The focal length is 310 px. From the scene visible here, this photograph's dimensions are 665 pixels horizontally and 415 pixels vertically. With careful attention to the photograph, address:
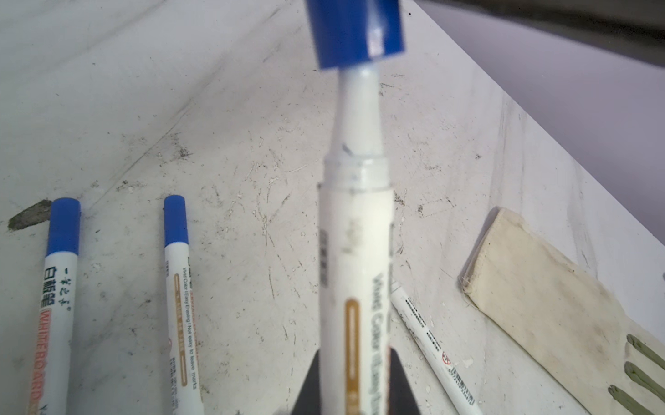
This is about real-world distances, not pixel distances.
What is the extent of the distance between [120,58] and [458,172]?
0.35m

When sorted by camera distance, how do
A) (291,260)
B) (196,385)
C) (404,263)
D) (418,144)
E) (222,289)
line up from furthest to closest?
(418,144) > (404,263) > (291,260) > (222,289) > (196,385)

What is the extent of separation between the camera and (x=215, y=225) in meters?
0.24

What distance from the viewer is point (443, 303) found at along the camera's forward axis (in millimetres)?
261

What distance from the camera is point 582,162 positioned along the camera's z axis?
49.8cm

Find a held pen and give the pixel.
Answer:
(355,264)

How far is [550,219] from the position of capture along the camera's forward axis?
14.15 inches

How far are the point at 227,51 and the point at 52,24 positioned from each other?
137 mm

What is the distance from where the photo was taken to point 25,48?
25.7 cm

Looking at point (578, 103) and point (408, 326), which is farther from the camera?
point (578, 103)

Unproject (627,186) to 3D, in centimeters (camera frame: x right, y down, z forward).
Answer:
(48.9, -3.2, 46.6)

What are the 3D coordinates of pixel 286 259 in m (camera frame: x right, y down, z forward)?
(-0.034, 0.036, 0.239)

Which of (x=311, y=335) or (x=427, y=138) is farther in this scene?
(x=427, y=138)

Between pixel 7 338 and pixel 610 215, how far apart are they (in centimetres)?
60.9

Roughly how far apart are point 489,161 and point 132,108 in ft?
1.25

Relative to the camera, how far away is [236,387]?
0.635ft

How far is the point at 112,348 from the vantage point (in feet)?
0.61

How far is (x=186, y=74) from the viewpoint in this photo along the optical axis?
295 millimetres
